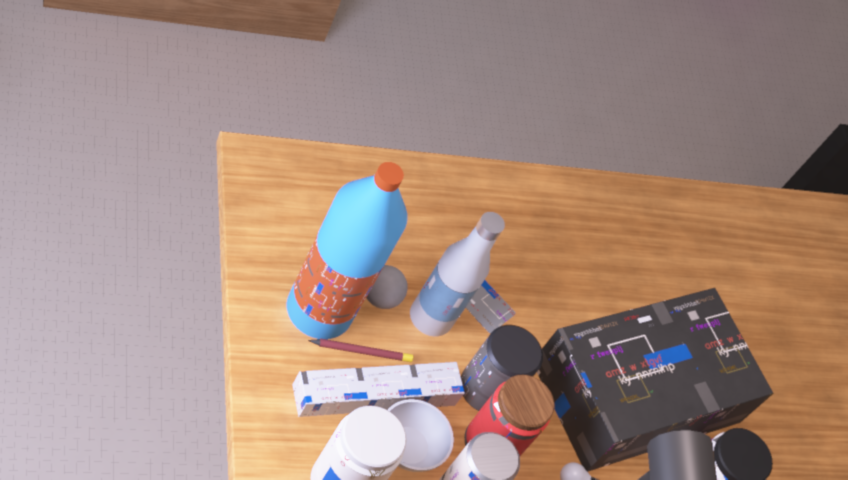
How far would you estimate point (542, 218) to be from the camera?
2061mm

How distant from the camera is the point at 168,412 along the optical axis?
273.3 cm

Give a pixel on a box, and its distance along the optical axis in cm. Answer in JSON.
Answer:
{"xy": [376, 387], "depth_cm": 178.9}

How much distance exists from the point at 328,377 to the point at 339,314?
0.079 meters

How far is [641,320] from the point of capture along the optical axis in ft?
6.237

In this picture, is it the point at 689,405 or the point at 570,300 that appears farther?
the point at 570,300

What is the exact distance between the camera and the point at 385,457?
5.340 feet

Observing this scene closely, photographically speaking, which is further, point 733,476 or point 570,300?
point 570,300

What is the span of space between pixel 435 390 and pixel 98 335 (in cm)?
114.7

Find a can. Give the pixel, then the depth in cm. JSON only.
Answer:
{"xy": [500, 362], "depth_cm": 177.7}

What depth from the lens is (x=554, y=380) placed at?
6.181 feet

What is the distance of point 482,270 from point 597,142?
1.703 metres

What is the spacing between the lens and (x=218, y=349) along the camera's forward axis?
111.62 inches

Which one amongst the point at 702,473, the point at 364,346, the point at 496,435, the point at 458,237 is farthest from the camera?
the point at 458,237

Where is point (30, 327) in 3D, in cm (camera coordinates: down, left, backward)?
(16.3, 73.5, -273.7)

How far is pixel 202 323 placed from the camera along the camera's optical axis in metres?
2.854

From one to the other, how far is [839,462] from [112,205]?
5.110 feet

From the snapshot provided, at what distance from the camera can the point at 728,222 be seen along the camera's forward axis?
216.7 cm

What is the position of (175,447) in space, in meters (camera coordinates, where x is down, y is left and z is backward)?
(0.382, 0.458, -2.700)
